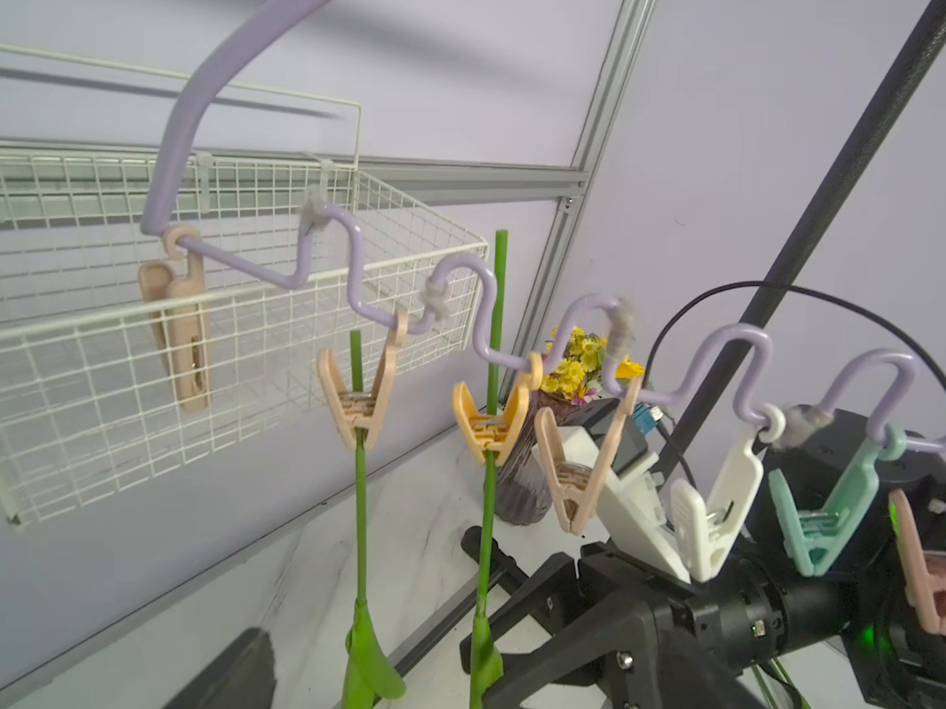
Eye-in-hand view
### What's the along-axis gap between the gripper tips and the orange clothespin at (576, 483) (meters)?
Estimated 0.115 meters.

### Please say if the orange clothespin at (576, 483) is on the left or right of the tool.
Right, I think.

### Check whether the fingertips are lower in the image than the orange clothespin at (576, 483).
Yes.

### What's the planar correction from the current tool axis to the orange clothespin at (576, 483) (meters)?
Go 0.051 meters to the right and 0.045 meters down.

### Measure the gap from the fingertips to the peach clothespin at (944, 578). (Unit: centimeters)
Close to 21.9 centimeters.

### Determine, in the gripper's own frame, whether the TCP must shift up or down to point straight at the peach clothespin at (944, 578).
To aim directly at the peach clothespin at (944, 578), the end effector must shift, in its own frame, down.

